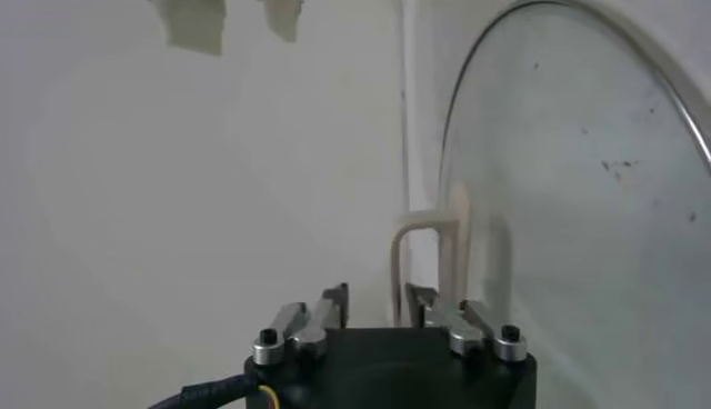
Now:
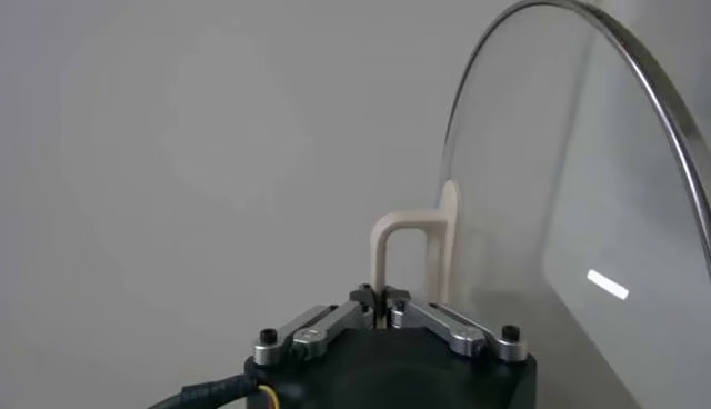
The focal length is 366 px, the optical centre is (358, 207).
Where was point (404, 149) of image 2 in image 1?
[268, 200]
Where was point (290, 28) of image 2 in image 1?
[141, 102]
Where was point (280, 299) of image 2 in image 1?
[173, 363]
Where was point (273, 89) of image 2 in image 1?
[134, 158]
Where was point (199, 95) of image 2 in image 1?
[63, 170]
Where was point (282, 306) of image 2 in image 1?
[177, 370]
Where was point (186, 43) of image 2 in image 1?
[43, 124]
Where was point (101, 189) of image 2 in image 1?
out of view
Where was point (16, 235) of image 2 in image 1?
out of view
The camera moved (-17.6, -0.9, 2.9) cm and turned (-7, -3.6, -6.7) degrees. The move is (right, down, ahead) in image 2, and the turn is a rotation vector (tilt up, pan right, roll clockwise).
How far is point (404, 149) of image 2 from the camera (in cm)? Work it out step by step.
In image 1: (268, 200)
Lens distortion: small
Corrected for the turn = (268, 200) rotated by (7, 3.6, 6.7) degrees = (295, 146)
Shift in x = 295 - 404 = -109 px
Pixels from centre = 295 - 358 = -63 px
Depth = (focal length * move right - pixels from centre * move ahead) / shift = (366 * (-17.6) - (-63) * 2.9) / (-109) = (-6441.6 - (-182.7)) / (-109) = -6258.9 / (-109) = 57.4 cm
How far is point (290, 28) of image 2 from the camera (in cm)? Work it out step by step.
In image 1: (141, 102)
Lens distortion: small
Corrected for the turn = (141, 102) rotated by (7, 3.6, 6.7) degrees = (178, 32)
Shift in x = 178 - 290 = -112 px
Pixels from centre = 178 - 358 = -180 px
Depth = (focal length * move right - pixels from centre * move ahead) / shift = (366 * (-17.6) - (-180) * 2.9) / (-112) = (-6441.6 - (-522)) / (-112) = -5919.6 / (-112) = 52.9 cm
